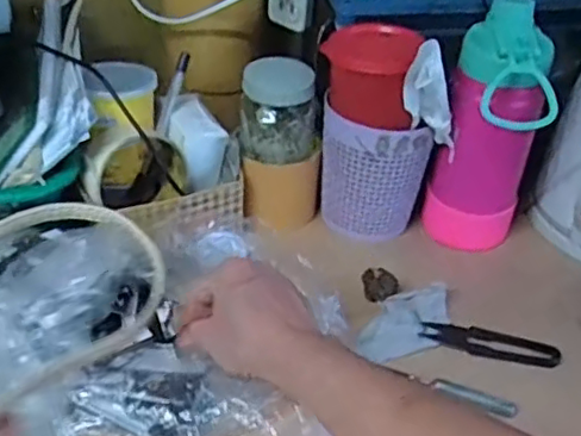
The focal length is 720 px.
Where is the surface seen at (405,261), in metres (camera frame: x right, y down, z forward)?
(0.102, 0.039, 0.648)

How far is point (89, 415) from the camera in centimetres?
45.7

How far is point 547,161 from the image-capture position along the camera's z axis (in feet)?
2.157

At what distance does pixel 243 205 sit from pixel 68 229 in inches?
5.77

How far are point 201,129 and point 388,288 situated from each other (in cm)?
20.7

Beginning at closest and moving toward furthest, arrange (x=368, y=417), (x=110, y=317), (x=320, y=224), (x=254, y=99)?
1. (x=368, y=417)
2. (x=110, y=317)
3. (x=254, y=99)
4. (x=320, y=224)

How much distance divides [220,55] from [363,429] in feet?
1.384

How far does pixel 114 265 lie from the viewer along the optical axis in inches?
20.02

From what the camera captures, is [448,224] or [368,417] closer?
[368,417]

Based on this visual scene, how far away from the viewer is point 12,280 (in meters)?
0.496

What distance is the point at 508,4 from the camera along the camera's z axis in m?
0.554

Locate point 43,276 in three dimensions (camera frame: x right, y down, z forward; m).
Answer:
(-0.172, 0.041, 0.498)

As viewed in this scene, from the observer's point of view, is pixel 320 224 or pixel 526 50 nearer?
pixel 526 50

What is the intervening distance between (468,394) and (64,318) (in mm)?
283

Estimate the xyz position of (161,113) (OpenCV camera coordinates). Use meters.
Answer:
(-0.114, -0.092, 0.636)

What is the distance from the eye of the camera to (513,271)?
0.624 meters

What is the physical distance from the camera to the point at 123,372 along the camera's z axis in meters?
0.488

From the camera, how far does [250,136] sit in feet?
1.980

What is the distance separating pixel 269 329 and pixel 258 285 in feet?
0.135

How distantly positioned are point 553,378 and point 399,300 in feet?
0.434

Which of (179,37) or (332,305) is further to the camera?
(179,37)

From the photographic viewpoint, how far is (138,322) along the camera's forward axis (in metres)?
0.520

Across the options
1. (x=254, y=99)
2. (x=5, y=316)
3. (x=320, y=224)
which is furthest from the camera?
(x=320, y=224)
